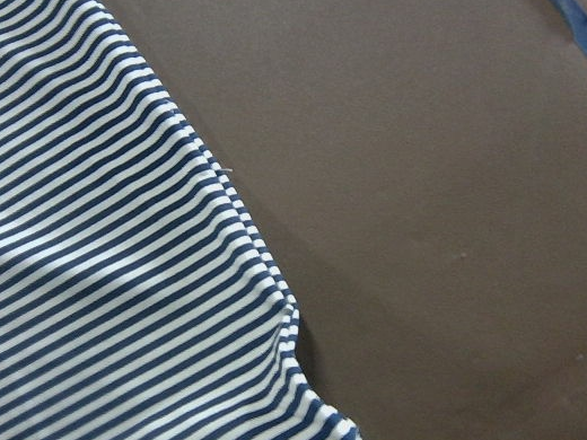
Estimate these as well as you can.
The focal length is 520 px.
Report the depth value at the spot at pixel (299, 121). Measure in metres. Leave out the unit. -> 0.209
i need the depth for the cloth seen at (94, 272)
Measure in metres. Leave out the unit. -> 0.212
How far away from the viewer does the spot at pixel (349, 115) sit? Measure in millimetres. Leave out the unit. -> 207
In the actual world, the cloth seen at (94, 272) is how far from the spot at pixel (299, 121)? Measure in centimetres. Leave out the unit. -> 10.2
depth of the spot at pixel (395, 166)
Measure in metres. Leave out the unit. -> 0.202
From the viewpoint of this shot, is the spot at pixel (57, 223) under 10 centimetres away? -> No.
